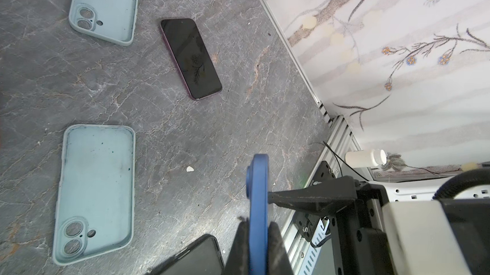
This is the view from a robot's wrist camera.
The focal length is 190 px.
[request] How wide should I open the fingers to get around the phone at (180,30)? I need it in m.
[reply] roughly 0.067 metres
[request] Between the case at (103,7) and the phone at (180,30), which is further from where the shot was taken?
[reply] the phone
